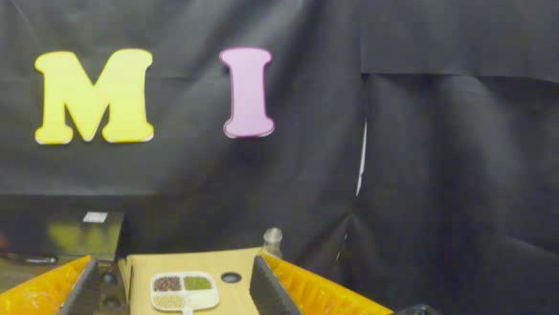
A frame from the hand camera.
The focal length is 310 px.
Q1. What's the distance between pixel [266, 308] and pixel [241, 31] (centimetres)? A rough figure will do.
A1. about 89 cm

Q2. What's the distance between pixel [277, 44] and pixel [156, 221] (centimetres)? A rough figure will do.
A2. about 71 cm

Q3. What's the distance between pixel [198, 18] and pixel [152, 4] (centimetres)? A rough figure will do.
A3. about 15 cm

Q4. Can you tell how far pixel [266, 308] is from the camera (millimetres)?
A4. about 126 mm

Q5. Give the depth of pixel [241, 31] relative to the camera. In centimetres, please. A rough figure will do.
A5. about 85 cm

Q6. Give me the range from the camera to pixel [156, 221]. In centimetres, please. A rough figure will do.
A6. about 84 cm

